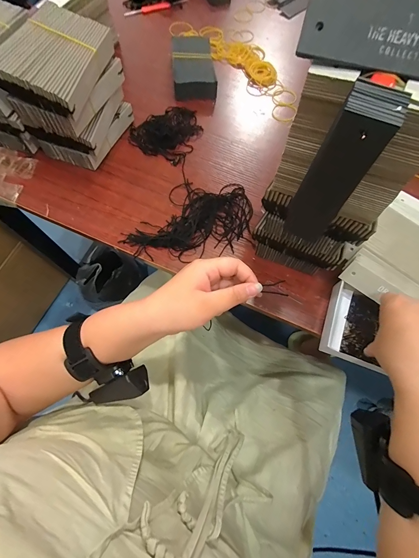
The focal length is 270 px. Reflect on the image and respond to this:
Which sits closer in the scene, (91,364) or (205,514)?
(205,514)

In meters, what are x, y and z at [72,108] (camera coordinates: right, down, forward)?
(-0.170, -0.211, 0.341)

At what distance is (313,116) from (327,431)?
1.652ft

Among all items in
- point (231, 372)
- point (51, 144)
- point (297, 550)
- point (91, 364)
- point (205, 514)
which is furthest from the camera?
point (231, 372)

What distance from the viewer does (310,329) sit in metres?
0.368

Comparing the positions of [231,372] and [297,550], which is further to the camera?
[231,372]

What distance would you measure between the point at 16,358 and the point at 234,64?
63.1 cm

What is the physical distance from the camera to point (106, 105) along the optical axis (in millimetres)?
415

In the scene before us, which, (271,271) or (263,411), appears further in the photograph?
(263,411)

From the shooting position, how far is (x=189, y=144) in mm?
479

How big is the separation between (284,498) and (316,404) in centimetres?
17.4

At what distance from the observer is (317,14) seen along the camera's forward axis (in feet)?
0.568

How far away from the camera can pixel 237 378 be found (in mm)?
561

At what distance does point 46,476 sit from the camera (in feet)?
0.629

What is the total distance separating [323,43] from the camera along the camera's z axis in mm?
175

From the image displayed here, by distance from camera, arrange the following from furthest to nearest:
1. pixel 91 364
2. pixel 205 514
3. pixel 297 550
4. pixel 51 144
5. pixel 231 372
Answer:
pixel 231 372, pixel 51 144, pixel 297 550, pixel 91 364, pixel 205 514

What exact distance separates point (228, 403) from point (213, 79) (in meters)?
0.569

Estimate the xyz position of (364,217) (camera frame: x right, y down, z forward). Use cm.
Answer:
(14.3, -5.7, 25.3)

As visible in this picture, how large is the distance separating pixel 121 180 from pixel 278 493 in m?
0.526

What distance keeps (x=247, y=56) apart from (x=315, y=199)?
1.648 feet

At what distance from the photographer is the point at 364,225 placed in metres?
0.264

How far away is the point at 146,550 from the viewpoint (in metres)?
0.181

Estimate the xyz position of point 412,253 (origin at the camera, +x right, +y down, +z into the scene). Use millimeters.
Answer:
(252, -31, 341)
